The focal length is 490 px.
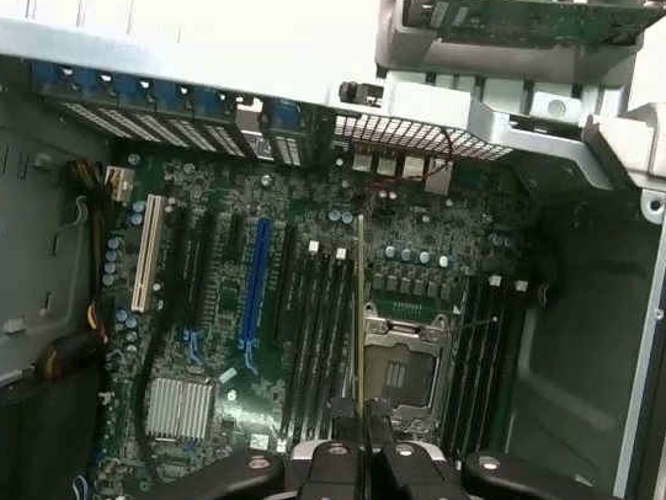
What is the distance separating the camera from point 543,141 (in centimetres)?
23.9

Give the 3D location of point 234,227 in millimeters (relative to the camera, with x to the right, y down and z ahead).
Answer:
(-73, -17, 363)

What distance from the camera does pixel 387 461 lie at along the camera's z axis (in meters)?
0.103

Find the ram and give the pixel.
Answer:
(362, 317)

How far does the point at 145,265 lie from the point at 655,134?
323 mm

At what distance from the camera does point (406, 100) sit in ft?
0.727

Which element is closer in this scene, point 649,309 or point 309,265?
point 649,309

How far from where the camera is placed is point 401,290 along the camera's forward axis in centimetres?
36.6

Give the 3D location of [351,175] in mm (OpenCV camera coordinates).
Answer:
(14, -56, 370)

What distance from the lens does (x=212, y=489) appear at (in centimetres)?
8.8

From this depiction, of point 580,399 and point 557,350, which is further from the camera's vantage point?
point 557,350

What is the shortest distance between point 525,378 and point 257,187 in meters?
0.249

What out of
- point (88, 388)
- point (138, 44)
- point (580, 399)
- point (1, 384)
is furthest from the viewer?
point (88, 388)

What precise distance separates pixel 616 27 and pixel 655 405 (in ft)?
0.800

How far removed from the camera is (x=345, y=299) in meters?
0.369

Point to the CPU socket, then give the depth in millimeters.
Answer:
[406,366], 370 millimeters

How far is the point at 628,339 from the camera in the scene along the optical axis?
25.6 centimetres

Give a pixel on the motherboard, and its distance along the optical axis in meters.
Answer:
[228, 334], 0.369 meters

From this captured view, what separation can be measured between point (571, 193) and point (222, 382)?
0.902ft

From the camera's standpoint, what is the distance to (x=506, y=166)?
0.344 metres
